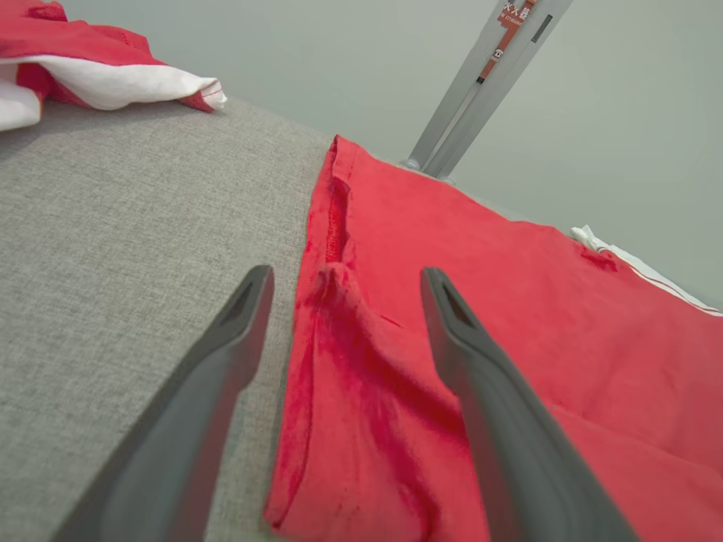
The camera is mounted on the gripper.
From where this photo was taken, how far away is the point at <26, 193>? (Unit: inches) Looks like 5.3 in.
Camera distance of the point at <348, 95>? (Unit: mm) Maybe 553 mm.
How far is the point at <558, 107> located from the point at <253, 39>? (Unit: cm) It's about 45.7 cm.
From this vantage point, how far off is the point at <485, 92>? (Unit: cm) The camera is 54.2 cm from the point at <485, 92>.
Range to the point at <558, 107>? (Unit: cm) Looks like 55.0 cm.
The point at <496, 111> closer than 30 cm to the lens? no
